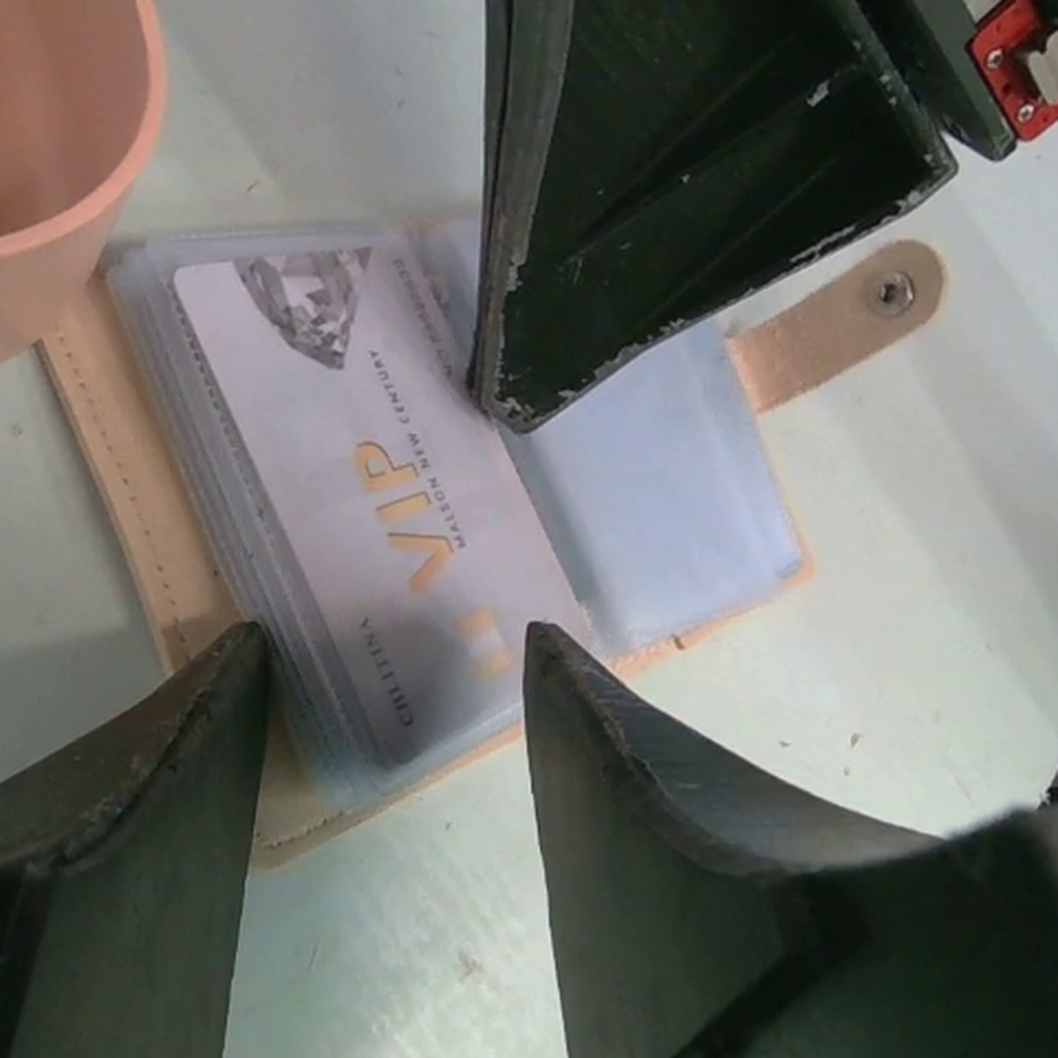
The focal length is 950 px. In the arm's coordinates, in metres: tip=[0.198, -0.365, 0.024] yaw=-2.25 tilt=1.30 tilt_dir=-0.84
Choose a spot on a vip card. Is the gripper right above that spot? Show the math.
Vip card: pixel (369, 497)
Spot straight below the gripper: (384, 649)
Offset right in the picture ≈ -0.004 m
Offset up in the picture ≈ 0.025 m
Picture right, in the arm's axes = (cos(yaw), sin(yaw)) = (cos(-2.25), sin(-2.25)) = (-0.628, -0.778)
Picture up, in the arm's axes = (-sin(yaw), cos(yaw)) = (0.778, -0.628)
Move = offset right · picture right + offset up · picture up = -0.004 · (-0.628, -0.778) + 0.025 · (0.778, -0.628) = (0.022, -0.013) m
Target = tip + move = (0.198, -0.365) + (0.022, -0.013) = (0.220, -0.378) m
Distance to move = √(0.022² + (-0.013)²) = 0.026 m
Lined up (within 0.02 m)? 0.026 ≥ 0.02, so no
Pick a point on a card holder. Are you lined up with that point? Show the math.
Card holder: pixel (126, 497)
Spot straight below the gripper: (384, 649)
Offset right in the picture ≈ -0.040 m
Offset up in the picture ≈ 0.023 m
Picture right, in the arm's axes = (cos(yaw), sin(yaw)) = (cos(-2.25), sin(-2.25)) = (-0.628, -0.778)
Picture up, in the arm's axes = (-sin(yaw), cos(yaw)) = (0.778, -0.628)
Move = offset right · picture right + offset up · picture up = -0.040 · (-0.628, -0.778) + 0.023 · (0.778, -0.628) = (0.043, 0.017) m
Target = tip + move = (0.198, -0.365) + (0.043, 0.017) = (0.241, -0.348) m
Distance to move = √(0.043² + 0.017²) = 0.046 m
Lined up (within 0.02 m)? 0.046 ≥ 0.02, so no
